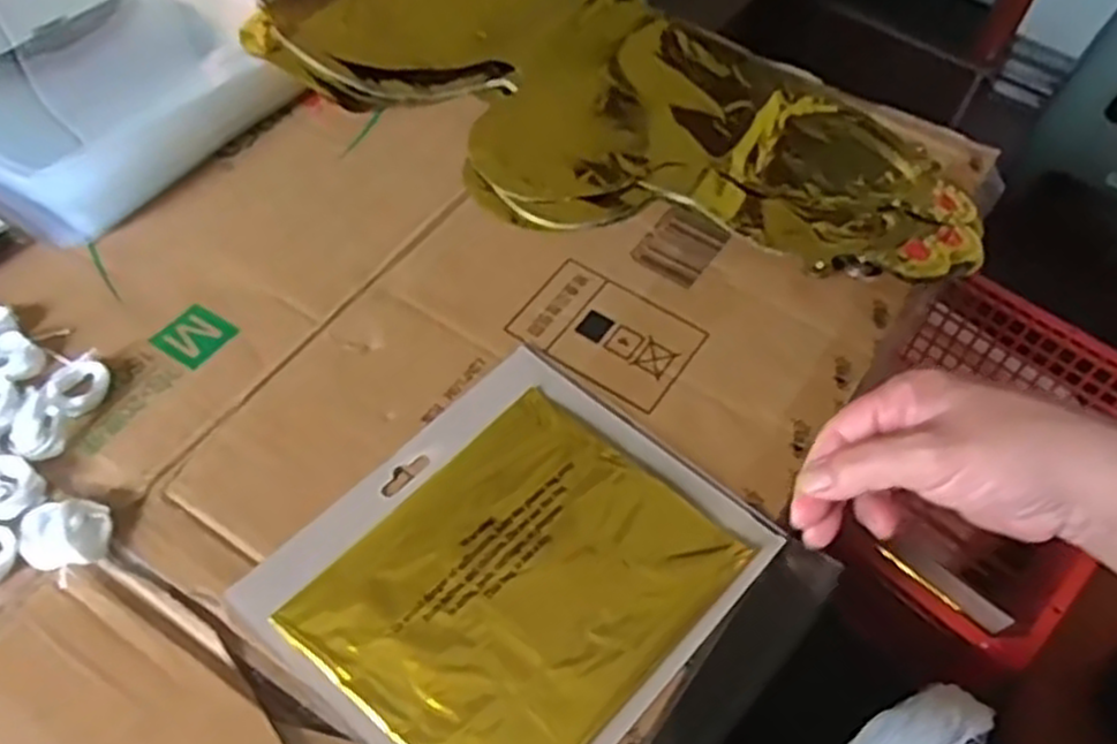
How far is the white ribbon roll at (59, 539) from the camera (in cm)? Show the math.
Opposite edges: (17, 533), (112, 533)
True size ≈ 4.1 cm
Size in pixels = 112 - 17 = 95 px
Focal length ≈ 860 px
Depth = focal length · true size / size in pixels = 860 · 4.1 / 95 = 37.1 cm
